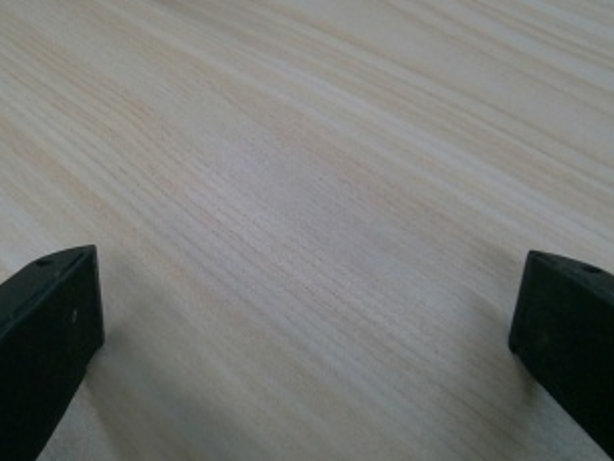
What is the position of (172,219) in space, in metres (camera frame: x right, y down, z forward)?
(-0.034, -0.003, 0.109)

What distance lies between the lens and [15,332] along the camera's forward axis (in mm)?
51

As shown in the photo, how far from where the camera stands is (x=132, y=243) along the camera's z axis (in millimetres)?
105

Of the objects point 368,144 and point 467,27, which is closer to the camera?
point 368,144

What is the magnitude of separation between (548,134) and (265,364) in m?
0.103

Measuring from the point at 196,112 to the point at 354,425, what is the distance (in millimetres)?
92

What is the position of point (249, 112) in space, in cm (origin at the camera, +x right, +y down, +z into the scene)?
(-1.7, -3.4, 12.6)

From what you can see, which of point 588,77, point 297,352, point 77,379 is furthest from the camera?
point 588,77

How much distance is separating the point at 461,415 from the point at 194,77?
11.4 cm

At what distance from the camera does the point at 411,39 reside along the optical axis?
0.479ft

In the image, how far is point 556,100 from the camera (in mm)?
139

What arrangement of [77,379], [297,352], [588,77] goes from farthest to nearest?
[588,77]
[297,352]
[77,379]

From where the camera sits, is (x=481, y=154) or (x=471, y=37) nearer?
(x=481, y=154)

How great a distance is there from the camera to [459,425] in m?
0.093

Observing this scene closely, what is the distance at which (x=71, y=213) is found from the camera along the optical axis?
0.107m

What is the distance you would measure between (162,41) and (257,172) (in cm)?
6.0

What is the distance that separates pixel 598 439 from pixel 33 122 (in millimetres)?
147

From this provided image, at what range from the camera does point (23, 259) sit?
0.328 ft

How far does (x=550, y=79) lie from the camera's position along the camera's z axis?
0.142 meters

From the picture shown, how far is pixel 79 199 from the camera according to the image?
4.29 inches

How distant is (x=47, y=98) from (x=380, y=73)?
10.1 cm

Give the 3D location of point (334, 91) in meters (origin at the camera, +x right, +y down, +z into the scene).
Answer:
(0.008, -0.041, 0.132)

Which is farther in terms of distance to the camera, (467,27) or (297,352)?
(467,27)
